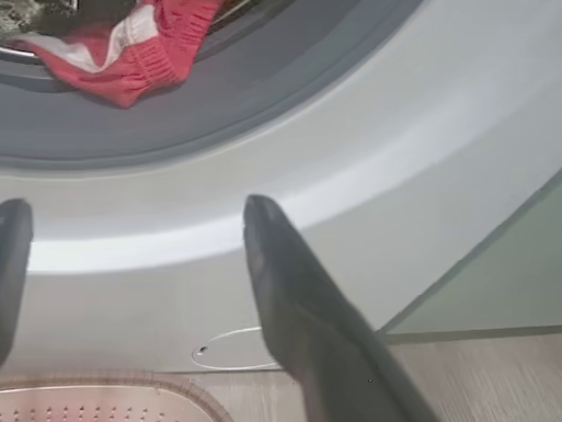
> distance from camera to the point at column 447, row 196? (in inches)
Maybe 14.5 inches.
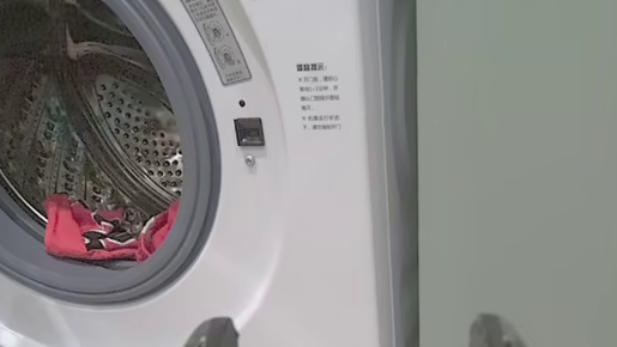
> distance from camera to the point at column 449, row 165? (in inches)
Maybe 17.8 inches.
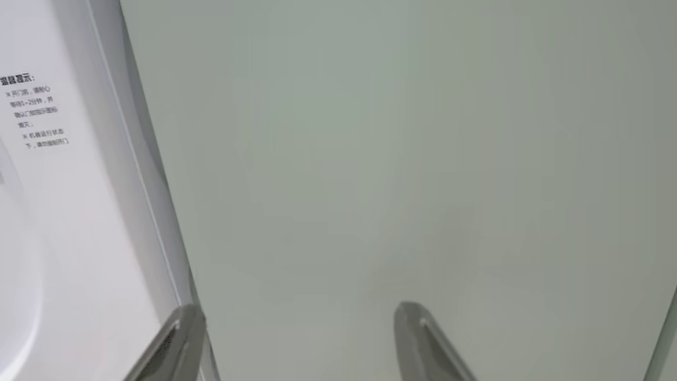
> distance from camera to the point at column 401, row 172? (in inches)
Maybe 14.6 inches.
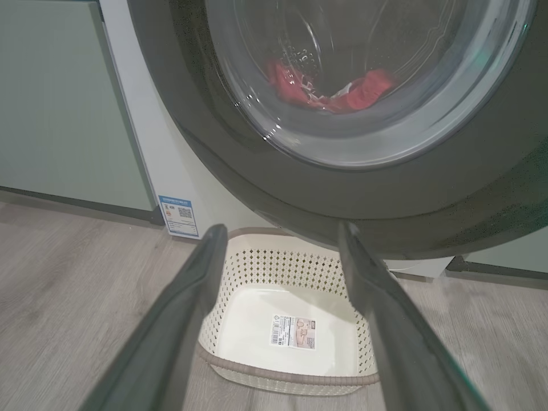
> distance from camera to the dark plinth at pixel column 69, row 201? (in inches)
Maybe 28.5 inches.
